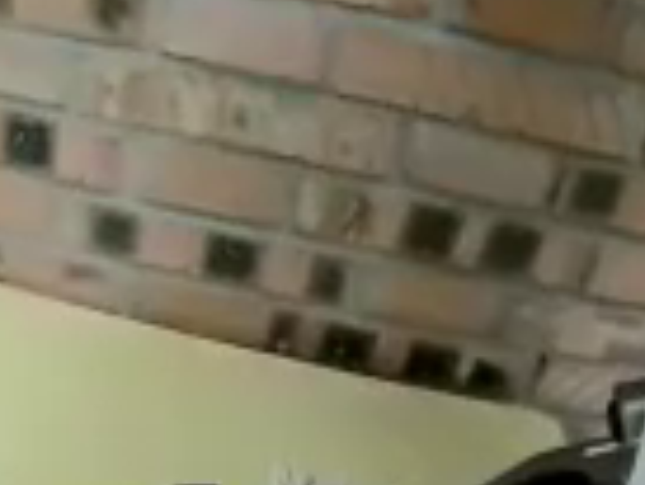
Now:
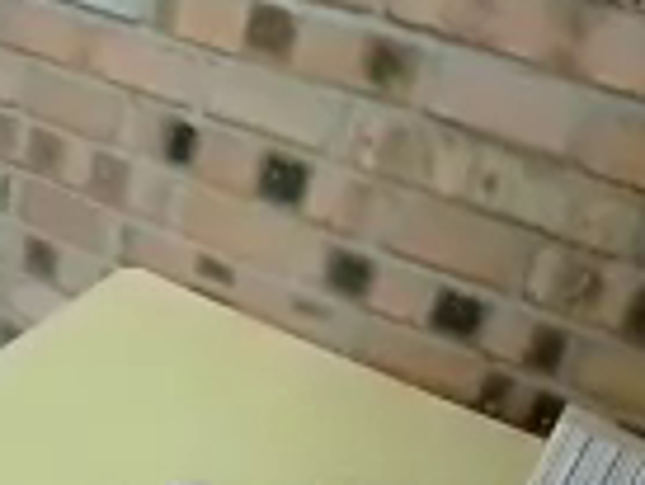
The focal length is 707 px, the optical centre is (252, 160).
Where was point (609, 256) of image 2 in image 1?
[374, 179]
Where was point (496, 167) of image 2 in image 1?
[243, 100]
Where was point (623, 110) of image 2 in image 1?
[366, 25]
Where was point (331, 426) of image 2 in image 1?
[134, 394]
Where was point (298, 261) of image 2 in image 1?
[60, 225]
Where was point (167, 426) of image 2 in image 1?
out of view
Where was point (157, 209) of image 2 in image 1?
out of view
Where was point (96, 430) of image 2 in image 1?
out of view
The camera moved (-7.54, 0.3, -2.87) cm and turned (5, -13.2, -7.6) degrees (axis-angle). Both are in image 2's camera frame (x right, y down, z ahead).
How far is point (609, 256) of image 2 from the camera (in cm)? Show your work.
In image 1: (374, 179)
Lens distortion: too large to triangulate
Depth ≈ 51.4 cm
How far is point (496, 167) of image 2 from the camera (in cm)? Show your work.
In image 1: (243, 100)
Lens distortion: too large to triangulate
Depth ≈ 53.0 cm
